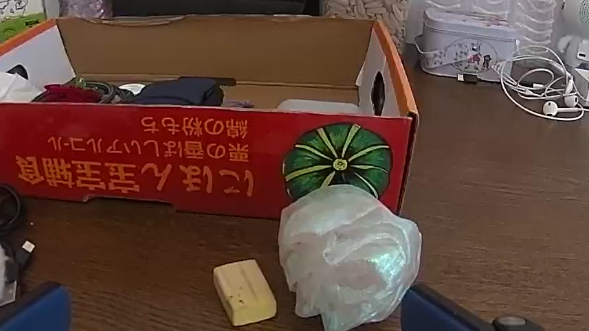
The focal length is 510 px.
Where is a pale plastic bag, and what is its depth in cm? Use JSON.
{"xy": [348, 255], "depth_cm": 19.5}
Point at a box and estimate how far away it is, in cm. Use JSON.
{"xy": [215, 159], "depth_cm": 28.5}
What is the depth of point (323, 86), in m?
0.487
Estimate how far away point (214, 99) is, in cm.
39.3
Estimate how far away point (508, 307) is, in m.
0.228
